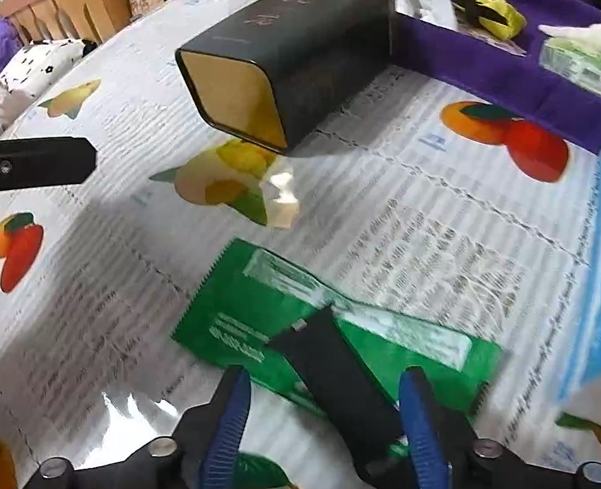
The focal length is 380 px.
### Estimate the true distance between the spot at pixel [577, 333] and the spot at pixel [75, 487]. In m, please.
0.182 m

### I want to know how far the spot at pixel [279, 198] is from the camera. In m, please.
0.195 m

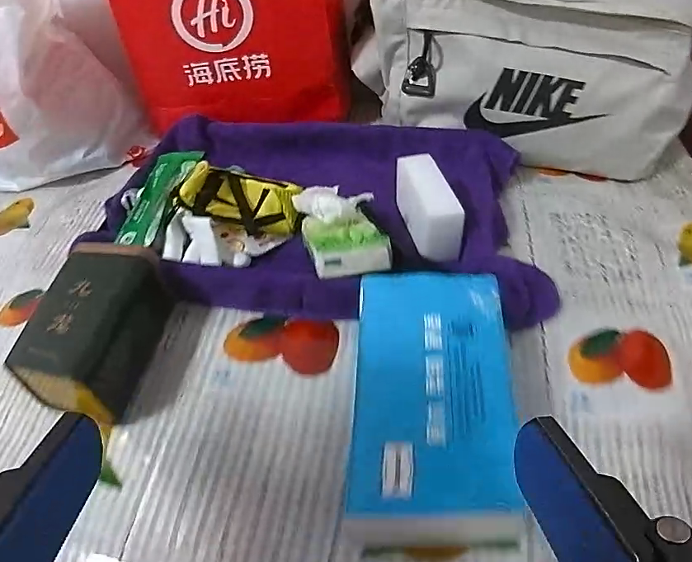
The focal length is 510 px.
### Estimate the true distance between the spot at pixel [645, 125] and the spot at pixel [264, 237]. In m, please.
0.380 m

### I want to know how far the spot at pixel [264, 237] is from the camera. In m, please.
0.418 m

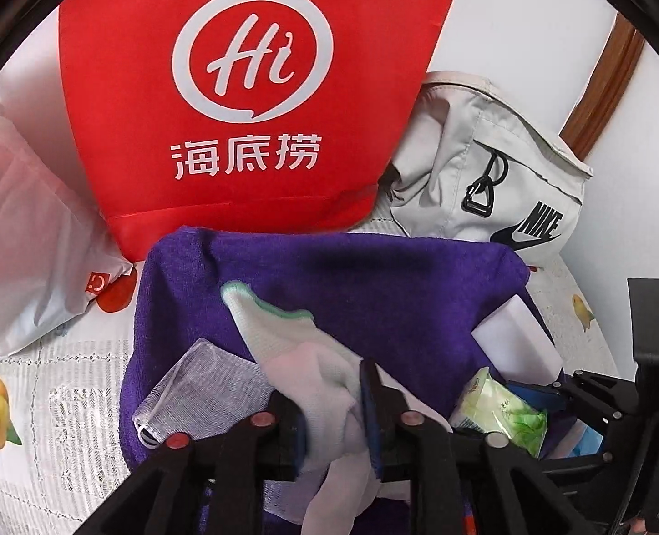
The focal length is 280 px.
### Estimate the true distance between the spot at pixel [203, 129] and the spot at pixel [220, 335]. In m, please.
0.132 m

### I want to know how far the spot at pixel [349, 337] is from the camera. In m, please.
0.198 m

